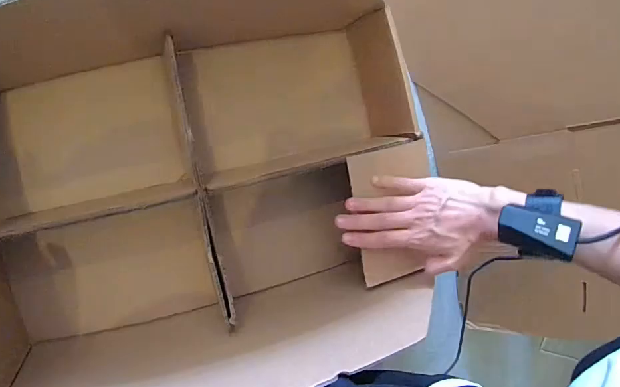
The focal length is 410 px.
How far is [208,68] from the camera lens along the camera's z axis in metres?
0.444

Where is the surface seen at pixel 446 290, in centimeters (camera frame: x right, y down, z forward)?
(22.6, 16.1, 63.5)

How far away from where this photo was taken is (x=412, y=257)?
1.384 feet

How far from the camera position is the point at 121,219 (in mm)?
421

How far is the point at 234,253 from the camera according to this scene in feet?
1.544

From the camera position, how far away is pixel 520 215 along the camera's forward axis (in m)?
0.296

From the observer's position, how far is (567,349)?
81.2 centimetres

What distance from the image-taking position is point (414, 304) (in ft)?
1.295

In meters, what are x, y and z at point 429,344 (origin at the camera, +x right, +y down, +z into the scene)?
(0.204, 0.252, 0.627)

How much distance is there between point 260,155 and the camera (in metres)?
0.462

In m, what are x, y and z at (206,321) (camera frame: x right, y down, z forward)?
(-0.109, 0.141, 0.422)

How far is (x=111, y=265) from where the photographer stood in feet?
1.371

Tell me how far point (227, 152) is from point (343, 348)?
0.821 ft
